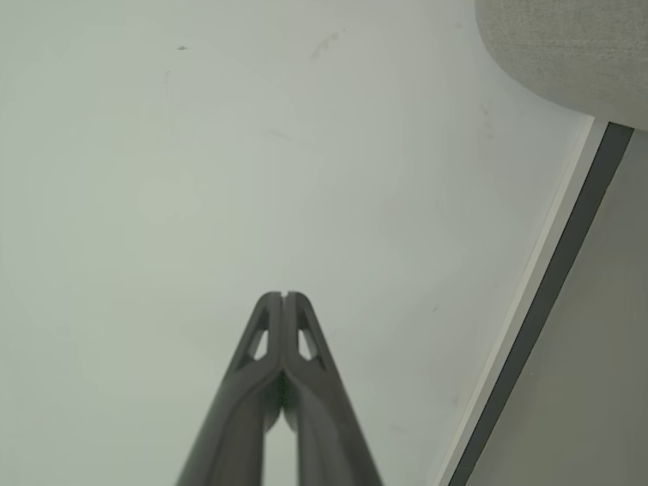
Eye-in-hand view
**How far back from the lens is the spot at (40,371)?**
approx. 25.2 inches

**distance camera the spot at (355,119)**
approx. 21.5 inches

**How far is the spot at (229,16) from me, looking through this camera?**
approx. 19.1 inches

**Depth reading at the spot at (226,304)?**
approx. 24.8 inches

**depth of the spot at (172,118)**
approx. 20.4 inches

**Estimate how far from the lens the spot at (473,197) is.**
approx. 23.8 inches

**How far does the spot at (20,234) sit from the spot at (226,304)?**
approx. 12.0 inches

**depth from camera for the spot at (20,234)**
approx. 21.6 inches

